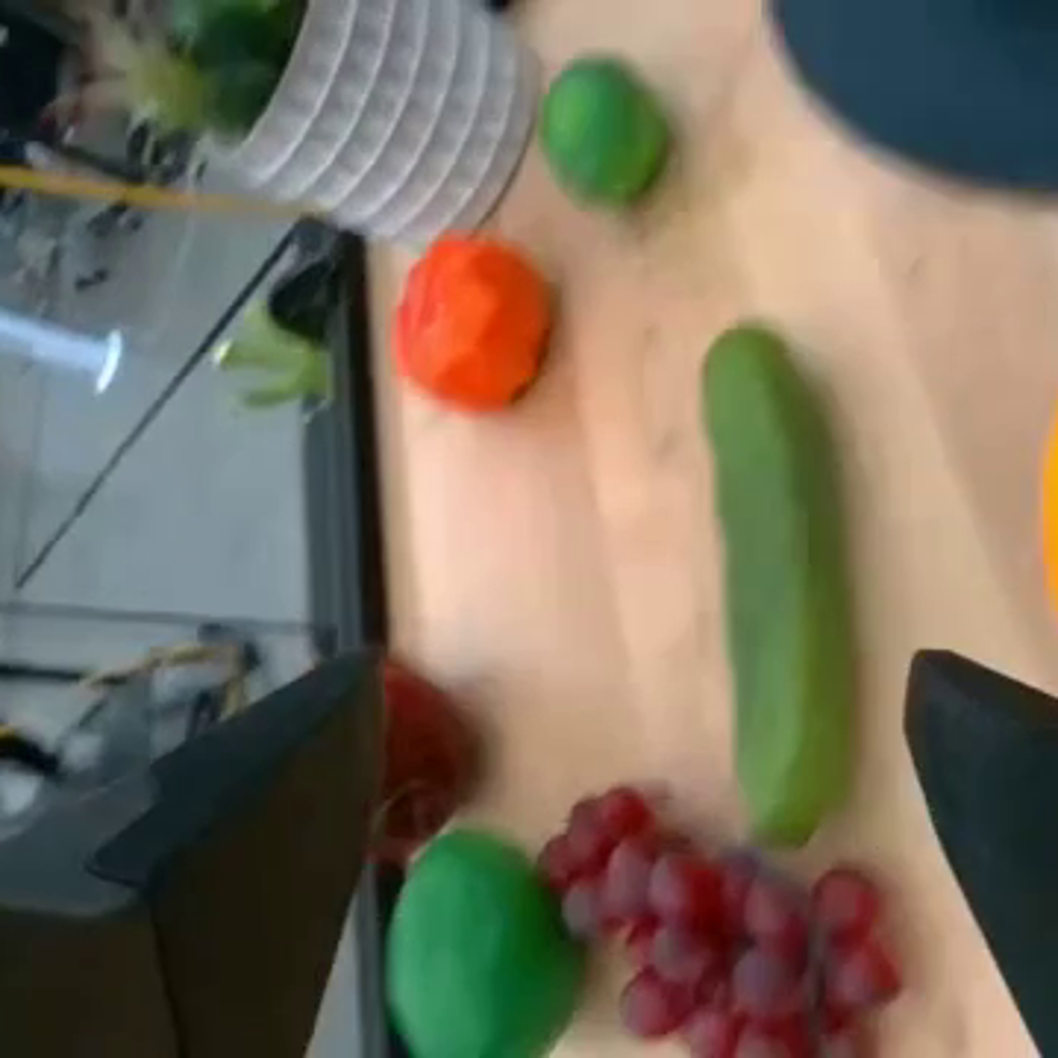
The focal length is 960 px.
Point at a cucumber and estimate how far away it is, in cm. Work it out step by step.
Pixel: (768, 430)
Edges: (762, 331), (807, 837)
Size in the image = √((807 - 762)² + (837 - 331)²) = 508 px
Actual size ≈ 15.6 cm
Depth = focal length × actual size / size in the image = 960 × 15.6 / 508 = 29.5 cm
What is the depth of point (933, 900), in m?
0.26
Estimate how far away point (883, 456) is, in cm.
29.7
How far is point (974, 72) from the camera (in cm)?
29.4
